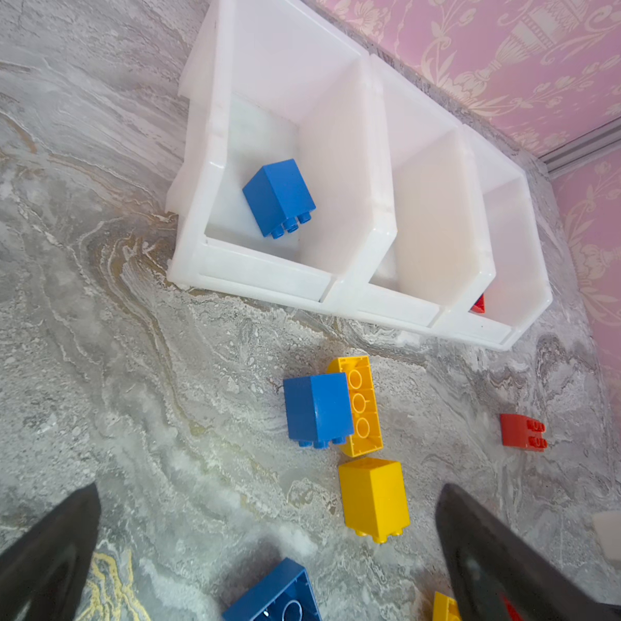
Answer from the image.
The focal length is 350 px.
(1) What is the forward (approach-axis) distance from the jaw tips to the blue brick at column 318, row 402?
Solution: 110 mm
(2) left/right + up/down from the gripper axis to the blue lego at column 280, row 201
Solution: 9 mm to the right and 39 mm up
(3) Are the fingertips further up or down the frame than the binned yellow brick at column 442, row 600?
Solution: up
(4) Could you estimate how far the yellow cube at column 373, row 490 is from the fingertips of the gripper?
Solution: 165 mm
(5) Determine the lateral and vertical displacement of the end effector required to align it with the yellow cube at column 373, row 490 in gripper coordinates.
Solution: 70 mm to the right and 118 mm down
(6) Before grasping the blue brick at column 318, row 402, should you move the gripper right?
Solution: yes
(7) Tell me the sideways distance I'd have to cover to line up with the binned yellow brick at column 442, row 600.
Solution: 130 mm to the right
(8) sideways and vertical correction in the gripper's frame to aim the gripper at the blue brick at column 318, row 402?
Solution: 32 mm to the right and 64 mm down
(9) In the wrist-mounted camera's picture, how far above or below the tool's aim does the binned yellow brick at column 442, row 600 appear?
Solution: 211 mm down
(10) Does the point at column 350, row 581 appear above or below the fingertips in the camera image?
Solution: below
